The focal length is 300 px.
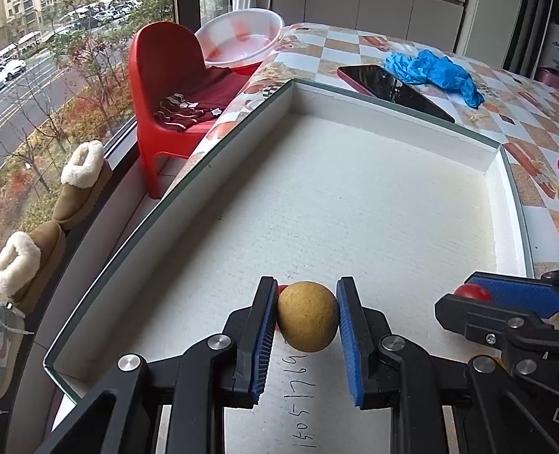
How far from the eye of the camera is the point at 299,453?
104mm

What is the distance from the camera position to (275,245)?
0.178 metres

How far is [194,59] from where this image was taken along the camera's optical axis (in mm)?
841

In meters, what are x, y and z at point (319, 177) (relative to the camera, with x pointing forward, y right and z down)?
(0.218, 0.030, -0.037)

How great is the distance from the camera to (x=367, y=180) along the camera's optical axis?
0.218 meters

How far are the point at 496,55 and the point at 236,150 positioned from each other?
1715mm

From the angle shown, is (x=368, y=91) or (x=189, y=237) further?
(x=368, y=91)

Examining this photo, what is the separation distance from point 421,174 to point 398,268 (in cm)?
10.2

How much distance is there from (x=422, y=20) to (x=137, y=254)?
5.685ft

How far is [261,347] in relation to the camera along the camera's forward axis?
0.084 meters

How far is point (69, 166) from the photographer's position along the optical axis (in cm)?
65.1

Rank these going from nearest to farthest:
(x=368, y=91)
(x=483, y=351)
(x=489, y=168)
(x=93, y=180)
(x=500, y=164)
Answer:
(x=483, y=351), (x=500, y=164), (x=489, y=168), (x=368, y=91), (x=93, y=180)

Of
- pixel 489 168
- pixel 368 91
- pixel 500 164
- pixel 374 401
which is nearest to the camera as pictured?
pixel 374 401

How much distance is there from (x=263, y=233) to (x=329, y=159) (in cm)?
9.2

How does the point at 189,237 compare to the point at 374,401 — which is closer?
the point at 374,401

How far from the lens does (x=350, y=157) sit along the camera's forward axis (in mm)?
236

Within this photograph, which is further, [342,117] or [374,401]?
[342,117]

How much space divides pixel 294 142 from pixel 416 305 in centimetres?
16.3

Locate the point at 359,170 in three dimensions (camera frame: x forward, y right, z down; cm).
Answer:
(22.5, 6.2, -4.4)

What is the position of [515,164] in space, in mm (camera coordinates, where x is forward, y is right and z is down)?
(249, 258, -66)

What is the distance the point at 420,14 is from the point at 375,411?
1.740m

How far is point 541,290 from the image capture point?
0.095 meters

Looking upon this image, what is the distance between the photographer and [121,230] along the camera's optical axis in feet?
2.815
